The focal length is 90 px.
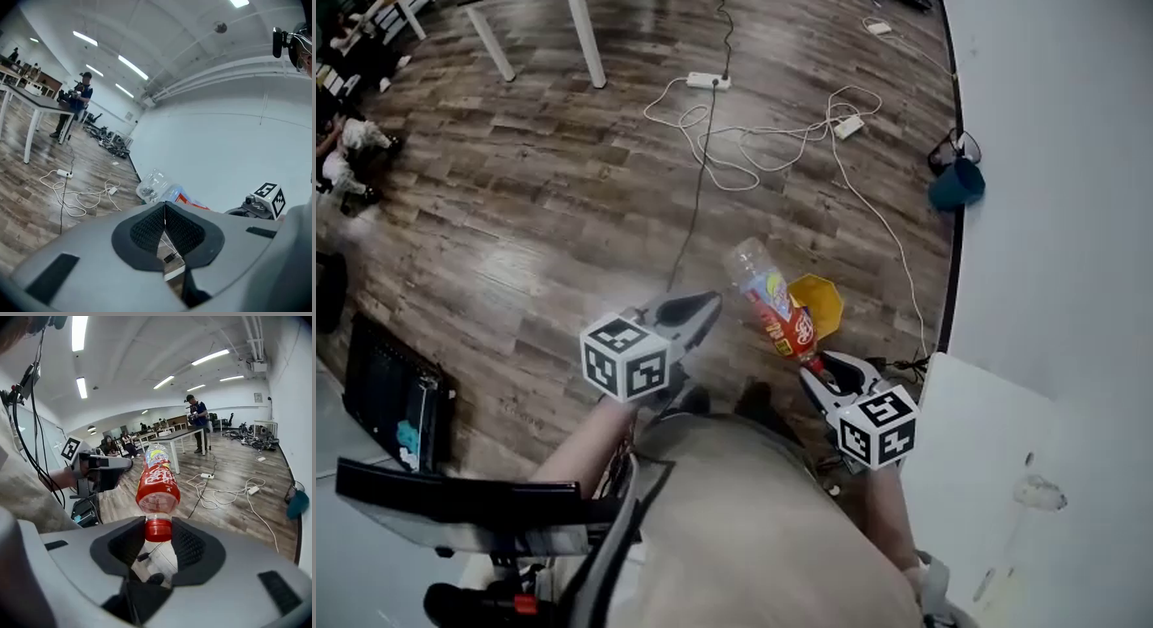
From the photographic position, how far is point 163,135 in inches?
105.86

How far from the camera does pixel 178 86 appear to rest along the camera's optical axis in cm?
228.2

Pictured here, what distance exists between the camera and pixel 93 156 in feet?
7.484

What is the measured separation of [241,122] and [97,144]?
4149 millimetres

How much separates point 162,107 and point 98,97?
4078mm

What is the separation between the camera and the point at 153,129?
11.356 ft

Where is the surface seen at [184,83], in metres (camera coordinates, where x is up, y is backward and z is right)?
(1.940, -2.025, 0.721)

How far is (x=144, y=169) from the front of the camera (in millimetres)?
2670

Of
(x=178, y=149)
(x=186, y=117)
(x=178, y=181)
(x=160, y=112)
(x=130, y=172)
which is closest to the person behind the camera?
(x=178, y=181)

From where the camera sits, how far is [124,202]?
4.782 feet

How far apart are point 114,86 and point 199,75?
17.945ft

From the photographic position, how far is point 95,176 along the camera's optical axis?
1.621 metres

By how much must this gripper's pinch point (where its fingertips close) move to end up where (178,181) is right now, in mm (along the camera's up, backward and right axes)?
(-400, -1446, 367)

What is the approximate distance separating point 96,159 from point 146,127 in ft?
8.732

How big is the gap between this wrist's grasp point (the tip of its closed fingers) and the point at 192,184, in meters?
1.375

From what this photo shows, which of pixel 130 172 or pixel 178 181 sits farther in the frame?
pixel 130 172

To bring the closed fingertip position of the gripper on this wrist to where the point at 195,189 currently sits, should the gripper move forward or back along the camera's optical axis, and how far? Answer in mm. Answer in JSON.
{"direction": "forward", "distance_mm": 1127}

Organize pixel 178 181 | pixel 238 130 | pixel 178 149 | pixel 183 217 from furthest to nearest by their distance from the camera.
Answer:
pixel 178 149 → pixel 178 181 → pixel 238 130 → pixel 183 217

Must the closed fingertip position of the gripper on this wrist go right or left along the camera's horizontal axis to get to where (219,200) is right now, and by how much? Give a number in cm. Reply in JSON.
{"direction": "right", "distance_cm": 73.6}

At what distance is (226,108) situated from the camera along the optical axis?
1.330 meters

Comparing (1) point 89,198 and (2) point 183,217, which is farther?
(1) point 89,198

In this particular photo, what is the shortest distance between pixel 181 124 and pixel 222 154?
1.379 meters

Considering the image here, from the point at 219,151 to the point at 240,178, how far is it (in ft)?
1.631

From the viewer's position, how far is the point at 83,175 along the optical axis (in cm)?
140.0

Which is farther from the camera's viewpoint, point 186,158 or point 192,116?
point 192,116

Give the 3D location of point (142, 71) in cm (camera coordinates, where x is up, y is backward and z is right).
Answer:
(282.6, -248.4, -50.6)

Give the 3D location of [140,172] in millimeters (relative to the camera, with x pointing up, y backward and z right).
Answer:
(-489, -2786, -472)
